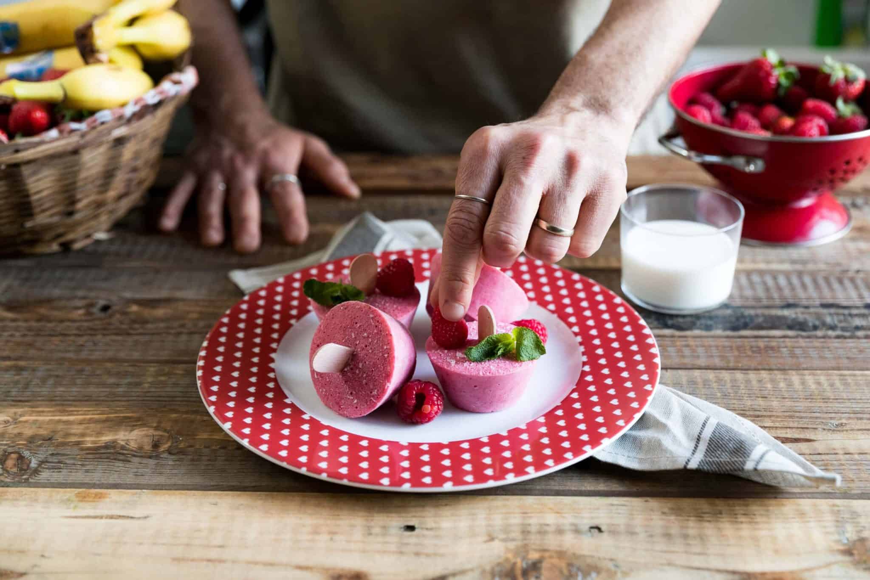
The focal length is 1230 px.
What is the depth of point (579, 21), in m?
0.97
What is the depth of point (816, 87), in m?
0.86
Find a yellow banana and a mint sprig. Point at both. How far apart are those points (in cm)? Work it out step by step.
Yellow banana: pixel (138, 35), depth: about 83.5 cm
Mint sprig: pixel (508, 346), depth: about 66.1 cm
Gap across the image: about 31.6 cm
Depth gap = 83.5 - 66.1 = 17.4 cm
Straight-line distance = sqrt(gap across the image^2 + depth gap^2) = sqrt(31.6^2 + 17.4^2) = 36.1 cm
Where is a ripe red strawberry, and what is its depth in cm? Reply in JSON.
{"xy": [758, 79], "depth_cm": 85.4}
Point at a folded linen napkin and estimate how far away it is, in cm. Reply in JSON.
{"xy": [660, 421], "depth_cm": 65.4}
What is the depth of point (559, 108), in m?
0.72
